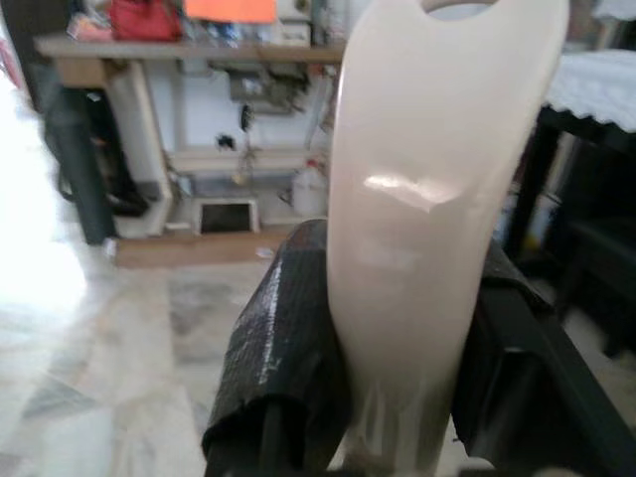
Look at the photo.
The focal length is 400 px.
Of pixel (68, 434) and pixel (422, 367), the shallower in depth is pixel (422, 367).
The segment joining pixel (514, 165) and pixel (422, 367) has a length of 0.04 metres.
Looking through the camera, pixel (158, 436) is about 0.88 metres away.
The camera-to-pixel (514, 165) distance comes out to 0.07 metres.
